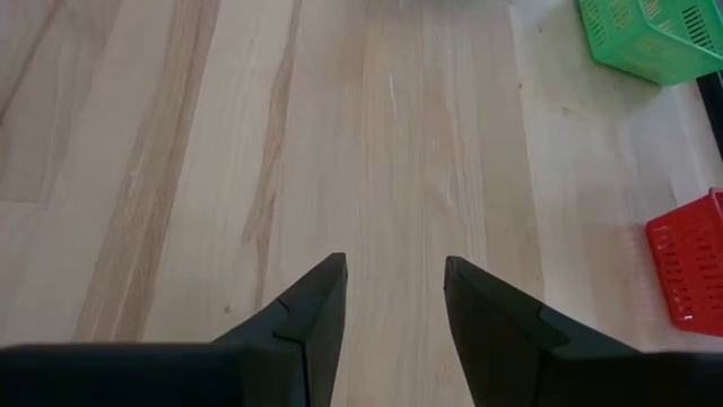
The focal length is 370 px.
[request] Measured only along the gripper's pointing direction, how far away from the fingertips is the red basket seen at x=684, y=232? Reply in plain English.
[reply] In the pointing direction, the distance still to close between the jaws and the red basket seen at x=684, y=232 is 6.4 inches.
[request] Does the green basket seen at x=653, y=37 lie left or right of the jaws? Reply in plain English.
[reply] Measured against the claw, the green basket seen at x=653, y=37 lies right.
[request] Where does the red basket seen at x=684, y=232 sit laterally compared with the fingertips? Reply in plain English.
[reply] I need to move sideways to line up with the red basket seen at x=684, y=232, and the move is 9.4 inches right.
[request] Determine the axial distance between the fingertips and the green basket seen at x=653, y=37. Reply in plain English.
[reply] The green basket seen at x=653, y=37 lies ahead of the gripper tips, along the gripper axis, by 10.2 inches.
